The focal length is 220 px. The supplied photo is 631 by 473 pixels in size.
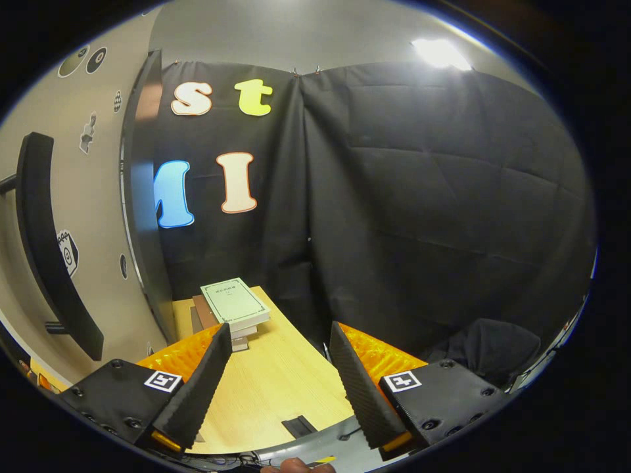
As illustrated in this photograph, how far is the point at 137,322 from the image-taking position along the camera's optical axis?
0.732 ft

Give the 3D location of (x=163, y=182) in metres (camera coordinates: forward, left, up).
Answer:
(0.608, 0.559, 0.238)

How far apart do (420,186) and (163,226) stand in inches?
38.46

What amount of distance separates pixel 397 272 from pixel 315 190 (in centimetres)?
54.0

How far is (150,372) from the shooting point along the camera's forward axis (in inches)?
2.00

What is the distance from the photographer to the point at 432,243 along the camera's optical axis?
0.687 meters

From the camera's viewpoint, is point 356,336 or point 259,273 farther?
point 259,273

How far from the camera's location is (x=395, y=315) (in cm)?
79.6

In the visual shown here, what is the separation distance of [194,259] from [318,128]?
35.03 inches

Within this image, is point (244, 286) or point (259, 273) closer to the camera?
point (244, 286)

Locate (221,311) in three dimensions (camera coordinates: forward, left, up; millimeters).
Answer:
(557, 280, -265)

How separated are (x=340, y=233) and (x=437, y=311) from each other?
561 millimetres

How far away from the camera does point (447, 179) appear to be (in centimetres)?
61.7

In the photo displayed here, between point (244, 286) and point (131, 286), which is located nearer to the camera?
point (131, 286)

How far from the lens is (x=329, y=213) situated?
2.995 ft

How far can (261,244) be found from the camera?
3.241ft

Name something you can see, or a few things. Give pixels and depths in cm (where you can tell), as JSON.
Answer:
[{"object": "long black handle", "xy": [50, 256]}, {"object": "table", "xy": [267, 387], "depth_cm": 42.8}, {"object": "door", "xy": [102, 217]}]

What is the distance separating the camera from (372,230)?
81.9 cm
